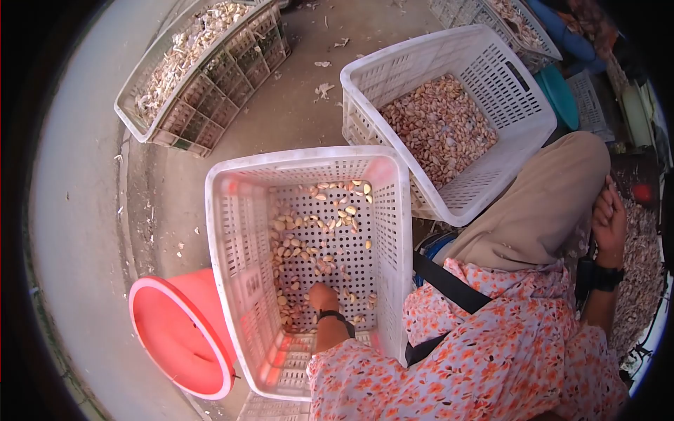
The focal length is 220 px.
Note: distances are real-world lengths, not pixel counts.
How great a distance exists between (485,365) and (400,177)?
29.4 cm

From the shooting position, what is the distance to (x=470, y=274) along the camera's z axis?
26.0 centimetres

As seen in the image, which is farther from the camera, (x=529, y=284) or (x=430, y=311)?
(x=430, y=311)

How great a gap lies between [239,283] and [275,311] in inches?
10.40

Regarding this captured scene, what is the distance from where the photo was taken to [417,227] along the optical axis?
0.663m

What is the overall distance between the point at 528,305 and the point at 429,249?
0.380m

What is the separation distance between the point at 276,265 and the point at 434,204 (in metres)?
0.495

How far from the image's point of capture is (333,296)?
54.7 cm

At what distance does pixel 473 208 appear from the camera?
35.1 centimetres

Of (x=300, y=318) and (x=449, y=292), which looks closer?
(x=449, y=292)

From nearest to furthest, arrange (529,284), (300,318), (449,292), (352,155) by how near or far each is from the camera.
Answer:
(529,284) → (449,292) → (352,155) → (300,318)

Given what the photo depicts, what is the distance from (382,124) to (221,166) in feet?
0.950

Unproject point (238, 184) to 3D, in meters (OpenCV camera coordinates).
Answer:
(-0.254, -0.084, 0.436)

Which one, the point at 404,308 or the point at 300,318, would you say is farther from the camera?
the point at 300,318

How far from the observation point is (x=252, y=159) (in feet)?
1.066

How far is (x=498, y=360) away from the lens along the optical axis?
141mm

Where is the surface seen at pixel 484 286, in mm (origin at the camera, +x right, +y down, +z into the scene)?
(176, 86, 236)

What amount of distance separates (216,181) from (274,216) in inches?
11.31

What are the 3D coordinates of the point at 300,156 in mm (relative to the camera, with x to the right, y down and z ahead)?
(-83, -107, 335)

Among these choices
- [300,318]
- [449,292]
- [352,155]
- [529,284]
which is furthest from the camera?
[300,318]

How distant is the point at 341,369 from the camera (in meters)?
0.242

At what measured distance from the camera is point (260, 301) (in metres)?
0.510

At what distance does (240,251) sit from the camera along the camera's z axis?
43.8 centimetres
